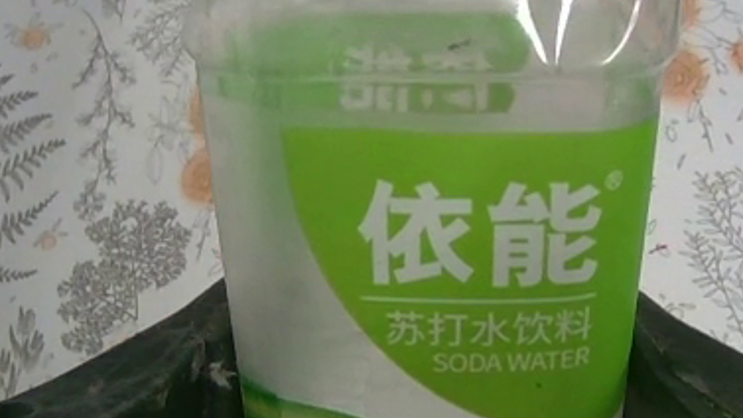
- Could you tell me the width of the green label @ <477, 251>?
- approximately 36 millimetres
- What depth does the camera see the green label @ <477, 251> at?
- approximately 84 millimetres
